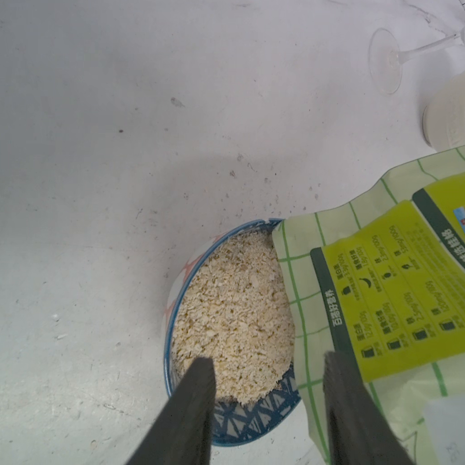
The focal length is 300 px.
How far forward until the jaws are level with the bowl at (241,422)? Tell me briefly.
Answer:
Looking down the gripper's axis, the fingertips are behind the bowl at (241,422) by 1.4 in.
